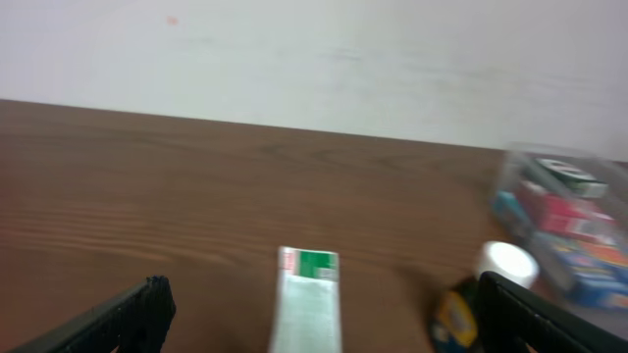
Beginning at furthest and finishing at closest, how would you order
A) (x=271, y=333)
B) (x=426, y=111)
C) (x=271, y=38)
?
(x=426, y=111)
(x=271, y=38)
(x=271, y=333)

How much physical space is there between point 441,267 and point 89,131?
55.8cm

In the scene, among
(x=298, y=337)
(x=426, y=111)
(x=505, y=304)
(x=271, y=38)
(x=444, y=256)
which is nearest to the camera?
(x=505, y=304)

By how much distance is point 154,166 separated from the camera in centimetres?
44.9

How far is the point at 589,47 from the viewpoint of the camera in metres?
0.55

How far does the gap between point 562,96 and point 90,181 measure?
789 millimetres

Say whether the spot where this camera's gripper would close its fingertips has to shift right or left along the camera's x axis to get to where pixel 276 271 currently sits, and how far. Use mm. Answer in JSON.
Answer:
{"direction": "left", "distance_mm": 40}

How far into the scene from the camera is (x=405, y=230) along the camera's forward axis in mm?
397

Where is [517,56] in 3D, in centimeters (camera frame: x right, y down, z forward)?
(35.0, -21.2, 55.3)

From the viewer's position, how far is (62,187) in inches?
15.11

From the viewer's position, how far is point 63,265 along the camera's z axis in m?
0.29

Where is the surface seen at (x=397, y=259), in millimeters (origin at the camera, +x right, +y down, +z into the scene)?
(89, 91, 353)

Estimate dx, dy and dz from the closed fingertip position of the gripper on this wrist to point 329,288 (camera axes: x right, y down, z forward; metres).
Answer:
(0.011, 0.062, 0.178)

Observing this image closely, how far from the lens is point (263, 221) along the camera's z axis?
1.244 feet

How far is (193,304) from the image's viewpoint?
0.27 metres

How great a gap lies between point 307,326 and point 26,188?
1.236 feet

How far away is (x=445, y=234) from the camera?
0.40 meters

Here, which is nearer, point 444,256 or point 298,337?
point 298,337

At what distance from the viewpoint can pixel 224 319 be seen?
0.27 meters

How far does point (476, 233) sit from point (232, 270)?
0.31 metres

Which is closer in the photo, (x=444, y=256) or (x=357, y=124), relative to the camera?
(x=444, y=256)

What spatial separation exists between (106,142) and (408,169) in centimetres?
48.5

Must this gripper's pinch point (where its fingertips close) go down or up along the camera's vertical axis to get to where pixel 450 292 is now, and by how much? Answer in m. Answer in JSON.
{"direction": "down", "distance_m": 0.056}

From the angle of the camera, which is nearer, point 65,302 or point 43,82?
point 65,302

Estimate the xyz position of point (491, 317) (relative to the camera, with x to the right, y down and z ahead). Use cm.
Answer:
(4.8, 3.8, 8.7)

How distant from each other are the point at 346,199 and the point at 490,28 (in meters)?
0.39

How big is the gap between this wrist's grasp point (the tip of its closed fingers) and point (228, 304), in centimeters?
21.3
